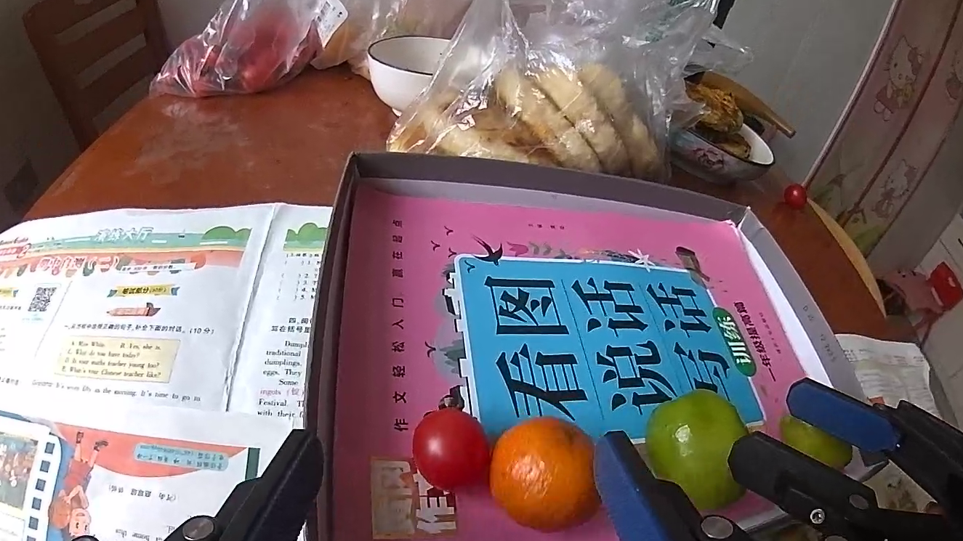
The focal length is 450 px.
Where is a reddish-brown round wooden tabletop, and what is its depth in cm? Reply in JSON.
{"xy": [240, 149], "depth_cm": 30.6}
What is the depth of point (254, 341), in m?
0.199
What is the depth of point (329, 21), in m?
0.351
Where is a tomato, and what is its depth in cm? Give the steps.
Pixel: (450, 449)
Edge pixels: (413, 460), (487, 439)
Span in the image = √((487 - 413)² + (460 - 439)²) = 77 px
Real span ≈ 2.7 cm
Distance = focal length × real span / span in the image = 450 × 2.7 / 77 = 15.8 cm
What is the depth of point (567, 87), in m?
0.256
